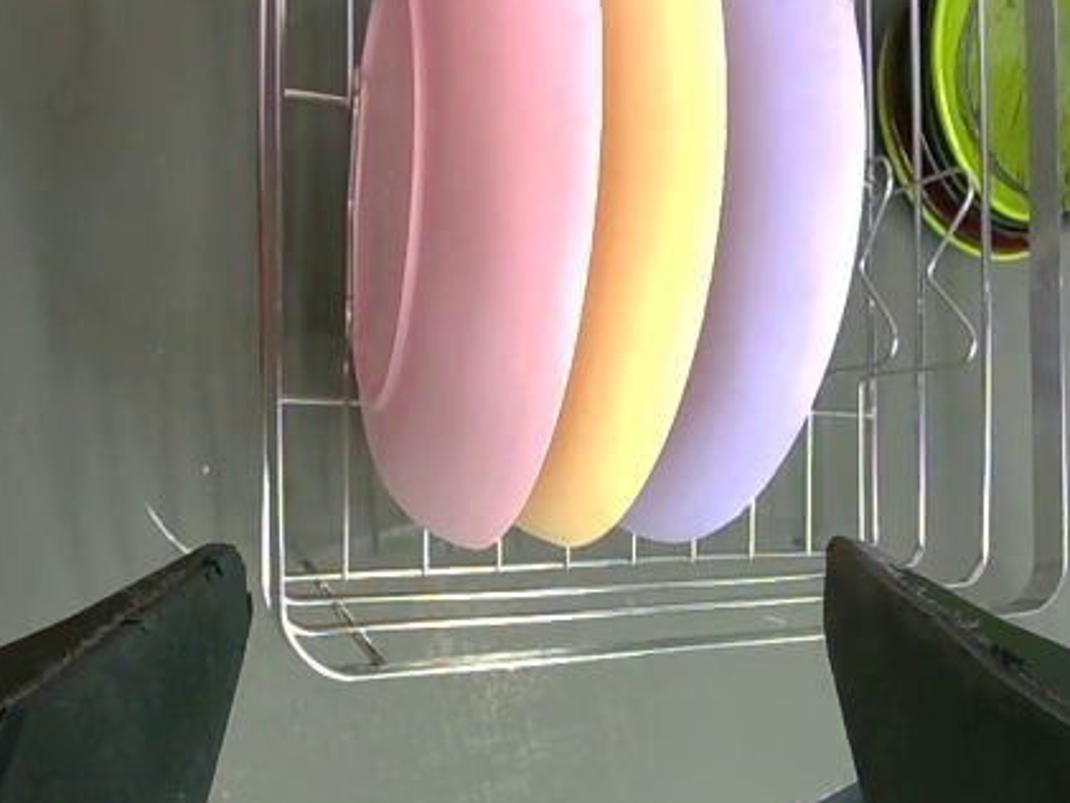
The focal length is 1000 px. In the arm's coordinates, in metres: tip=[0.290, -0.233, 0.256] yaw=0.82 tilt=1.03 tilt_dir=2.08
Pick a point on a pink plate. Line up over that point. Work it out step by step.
Pink plate: at (479, 77)
Going straight down, the gripper lands at: (247, 540)
Error right in the image ≈ 0.010 m
Error up in the image ≈ 0.096 m
Image right, in the arm's axes = (cos(yaw), sin(yaw)) = (cos(0.82), sin(0.82)) = (0.682, 0.731)
Image up, in the arm's axes = (-sin(yaw), cos(yaw)) = (-0.731, 0.682)
Move = error right · image right + error up · image up = 0.010 · (0.682, 0.731) + 0.096 · (-0.731, 0.682) = (-0.063, 0.073) m
Target = tip + move = (0.290, -0.233) + (-0.063, 0.073) = (0.227, -0.160) m
Distance to move = √((-0.063)² + 0.073²) = 0.096 m
Lined up before moving (within 0.02 m)? 0.096 ≥ 0.02, so no
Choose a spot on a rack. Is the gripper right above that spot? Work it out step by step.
Rack: at (903, 461)
Going straight down, the gripper lands at: (247, 540)
Error right in the image ≈ 0.323 m
Error up in the image ≈ 0.036 m
Image right, in the arm's axes = (cos(yaw), sin(yaw)) = (cos(0.82), sin(0.82)) = (0.682, 0.731)
Image up, in the arm's axes = (-sin(yaw), cos(yaw)) = (-0.731, 0.682)
Move = error right · image right + error up · image up = 0.323 · (0.682, 0.731) + 0.036 · (-0.731, 0.682) = (0.194, 0.261) m
Target = tip + move = (0.290, -0.233) + (0.194, 0.261) = (0.484, 0.028) m
Distance to move = √(0.194² + 0.261²) = 0.325 m
Lined up (within 0.02 m)? 0.325 ≥ 0.02, so no
